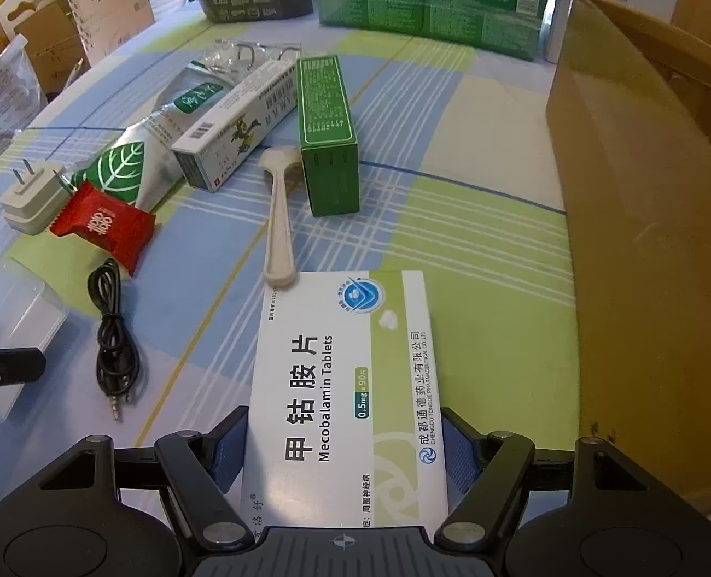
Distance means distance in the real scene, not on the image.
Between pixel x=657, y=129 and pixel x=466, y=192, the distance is 147 mm.
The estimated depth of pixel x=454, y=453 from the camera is 111 mm.
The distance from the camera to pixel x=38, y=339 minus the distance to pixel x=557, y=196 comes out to -87 mm.
